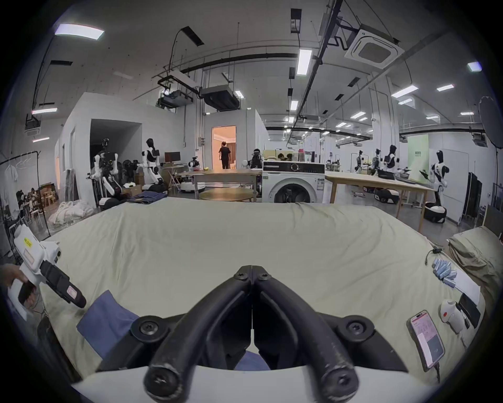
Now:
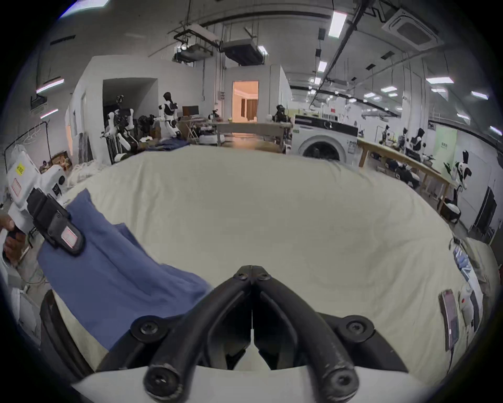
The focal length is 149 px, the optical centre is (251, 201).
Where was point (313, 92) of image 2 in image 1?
[289, 130]
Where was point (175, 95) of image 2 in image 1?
[158, 141]
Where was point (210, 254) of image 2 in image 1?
[169, 304]
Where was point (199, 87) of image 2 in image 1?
[181, 133]
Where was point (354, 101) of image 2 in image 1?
[328, 133]
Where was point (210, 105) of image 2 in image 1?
[191, 151]
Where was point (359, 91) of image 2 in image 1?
[331, 123]
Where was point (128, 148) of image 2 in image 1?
[112, 193]
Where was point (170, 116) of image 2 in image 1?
[153, 163]
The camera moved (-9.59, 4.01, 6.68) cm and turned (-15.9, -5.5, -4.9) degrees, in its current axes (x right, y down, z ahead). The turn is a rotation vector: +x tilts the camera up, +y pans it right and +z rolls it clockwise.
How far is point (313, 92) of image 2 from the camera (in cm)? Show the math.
Match in image 1: (289, 130)
Lens distortion: too large to triangulate
Depth by eye ≈ 568.0 cm
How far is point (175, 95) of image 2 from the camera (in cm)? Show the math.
Match in image 1: (158, 141)
Lens distortion: too large to triangulate
Depth by eye ≈ 392.1 cm
